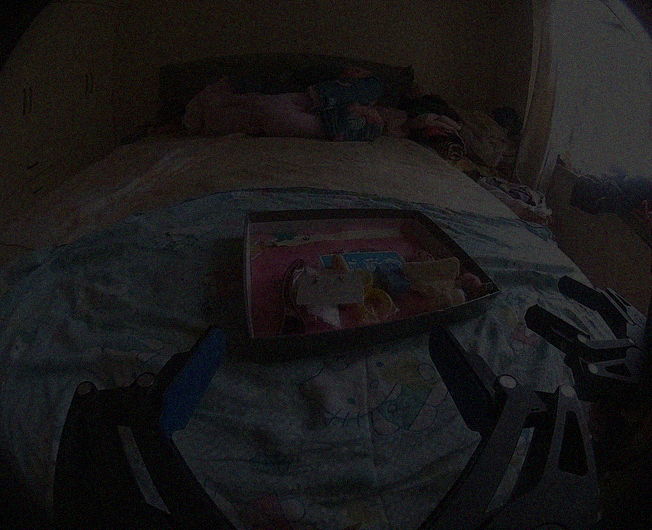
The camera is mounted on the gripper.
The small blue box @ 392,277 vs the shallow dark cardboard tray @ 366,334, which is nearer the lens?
the shallow dark cardboard tray
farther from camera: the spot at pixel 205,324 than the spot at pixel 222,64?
no
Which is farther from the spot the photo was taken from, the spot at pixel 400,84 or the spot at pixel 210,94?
the spot at pixel 400,84
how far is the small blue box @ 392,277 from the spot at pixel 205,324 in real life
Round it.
21 cm
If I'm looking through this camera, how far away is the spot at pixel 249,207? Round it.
44 cm
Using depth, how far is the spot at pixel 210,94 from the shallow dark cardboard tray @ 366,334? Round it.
185 cm
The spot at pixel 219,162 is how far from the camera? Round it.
69 cm
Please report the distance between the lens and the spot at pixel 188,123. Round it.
121 cm
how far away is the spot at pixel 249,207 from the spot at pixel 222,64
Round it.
191 cm
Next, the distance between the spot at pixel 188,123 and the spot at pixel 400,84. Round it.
164 cm
